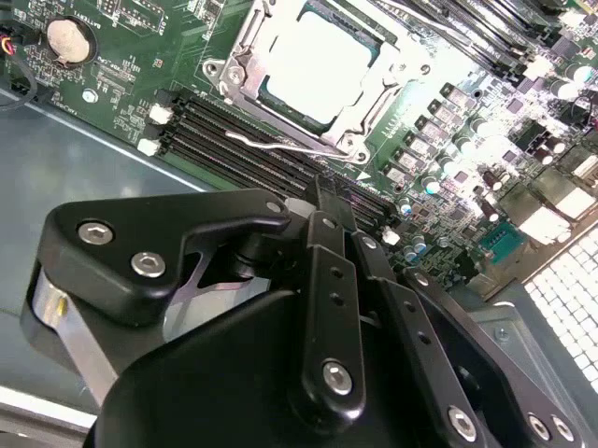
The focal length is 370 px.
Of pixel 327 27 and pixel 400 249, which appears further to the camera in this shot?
pixel 400 249

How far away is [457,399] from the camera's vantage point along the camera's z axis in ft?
0.228

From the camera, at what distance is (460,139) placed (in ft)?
0.677

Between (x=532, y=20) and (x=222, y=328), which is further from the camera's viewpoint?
(x=532, y=20)

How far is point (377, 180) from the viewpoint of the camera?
222 millimetres

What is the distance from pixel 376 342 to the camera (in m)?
0.086

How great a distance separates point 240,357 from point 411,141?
0.569 feet

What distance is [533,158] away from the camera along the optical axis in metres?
0.207

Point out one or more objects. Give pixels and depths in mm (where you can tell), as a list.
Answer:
- thin wire retention lever [281,147]
- metal-framed motherboard socket [245,37]: 176 mm
- small flat square cpu [316,68]: 182 mm

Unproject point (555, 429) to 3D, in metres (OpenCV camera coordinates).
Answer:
(0.054, 0.044, 0.077)

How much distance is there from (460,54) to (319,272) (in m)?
0.154

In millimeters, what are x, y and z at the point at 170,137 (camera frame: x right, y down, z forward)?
(-72, -48, 209)

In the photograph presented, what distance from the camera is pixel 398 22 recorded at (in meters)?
0.175

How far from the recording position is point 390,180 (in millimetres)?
222

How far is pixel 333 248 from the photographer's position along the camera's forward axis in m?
0.105

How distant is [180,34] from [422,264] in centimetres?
20.4

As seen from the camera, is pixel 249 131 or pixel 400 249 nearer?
pixel 249 131

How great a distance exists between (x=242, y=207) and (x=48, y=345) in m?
0.055
